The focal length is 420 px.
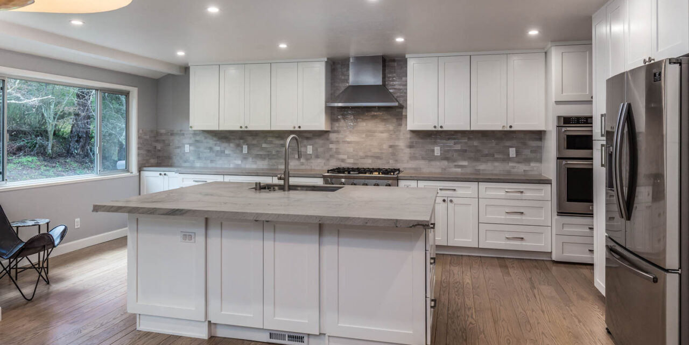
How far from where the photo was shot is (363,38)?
417 centimetres

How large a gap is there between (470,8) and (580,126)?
73.9 inches

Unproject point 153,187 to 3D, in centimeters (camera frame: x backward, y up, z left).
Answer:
(-567, -21, 257)

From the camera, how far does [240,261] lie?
255cm

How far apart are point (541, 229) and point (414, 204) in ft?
8.32

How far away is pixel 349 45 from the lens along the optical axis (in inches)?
177

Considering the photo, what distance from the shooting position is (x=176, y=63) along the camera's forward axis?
18.3 feet

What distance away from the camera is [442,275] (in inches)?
155

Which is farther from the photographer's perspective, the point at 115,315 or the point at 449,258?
the point at 449,258

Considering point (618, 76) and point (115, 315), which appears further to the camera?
point (115, 315)

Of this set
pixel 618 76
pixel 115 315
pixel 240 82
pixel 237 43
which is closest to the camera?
pixel 618 76

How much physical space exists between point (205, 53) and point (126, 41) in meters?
0.87

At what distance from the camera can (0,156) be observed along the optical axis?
4129 millimetres

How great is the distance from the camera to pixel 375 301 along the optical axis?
2.36 meters

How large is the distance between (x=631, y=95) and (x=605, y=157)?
704 millimetres

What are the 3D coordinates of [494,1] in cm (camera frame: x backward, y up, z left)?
(-311, 126, -111)

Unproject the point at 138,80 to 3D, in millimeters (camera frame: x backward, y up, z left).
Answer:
(-5684, 1237, 2783)

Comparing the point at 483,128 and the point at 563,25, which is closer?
the point at 563,25

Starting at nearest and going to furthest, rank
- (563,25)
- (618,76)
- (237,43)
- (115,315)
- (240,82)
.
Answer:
(618,76) → (115,315) → (563,25) → (237,43) → (240,82)

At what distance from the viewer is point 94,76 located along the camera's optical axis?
199 inches

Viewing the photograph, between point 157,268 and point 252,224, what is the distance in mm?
711

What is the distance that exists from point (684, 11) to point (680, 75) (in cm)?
35

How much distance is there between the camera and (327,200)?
8.66ft
